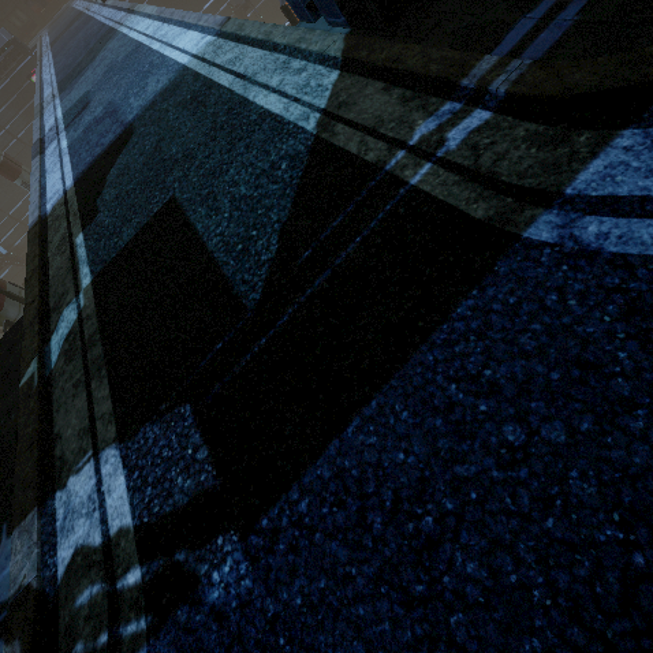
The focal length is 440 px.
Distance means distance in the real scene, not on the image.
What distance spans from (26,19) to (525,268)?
57.6m

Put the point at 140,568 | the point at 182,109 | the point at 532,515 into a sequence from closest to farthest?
the point at 532,515, the point at 140,568, the point at 182,109

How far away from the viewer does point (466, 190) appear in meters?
2.51

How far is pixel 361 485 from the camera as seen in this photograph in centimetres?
212

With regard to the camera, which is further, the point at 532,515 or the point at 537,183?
the point at 537,183

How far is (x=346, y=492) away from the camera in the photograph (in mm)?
2149

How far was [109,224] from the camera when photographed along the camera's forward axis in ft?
18.6

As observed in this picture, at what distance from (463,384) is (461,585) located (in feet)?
2.57

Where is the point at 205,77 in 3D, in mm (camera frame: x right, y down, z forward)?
(-1791, -3735, 6386)

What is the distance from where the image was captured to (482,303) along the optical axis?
2.13 meters

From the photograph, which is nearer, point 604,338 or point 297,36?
point 604,338

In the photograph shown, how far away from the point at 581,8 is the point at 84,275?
5.50m

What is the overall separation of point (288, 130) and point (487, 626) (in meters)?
4.01

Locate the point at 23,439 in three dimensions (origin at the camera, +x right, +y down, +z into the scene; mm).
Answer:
(-2687, 985, 4242)

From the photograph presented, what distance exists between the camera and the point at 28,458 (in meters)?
4.03

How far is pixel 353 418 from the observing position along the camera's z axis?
2.30 metres

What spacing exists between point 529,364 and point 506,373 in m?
0.11

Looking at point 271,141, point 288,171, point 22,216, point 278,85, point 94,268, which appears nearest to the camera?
point 288,171

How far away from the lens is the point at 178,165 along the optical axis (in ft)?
17.4

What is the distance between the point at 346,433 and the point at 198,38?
830 centimetres

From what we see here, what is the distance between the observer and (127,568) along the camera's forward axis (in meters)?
2.78

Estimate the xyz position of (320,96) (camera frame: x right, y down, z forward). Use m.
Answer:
(-0.05, -2.24, 4.09)

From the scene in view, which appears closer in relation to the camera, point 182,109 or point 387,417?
point 387,417
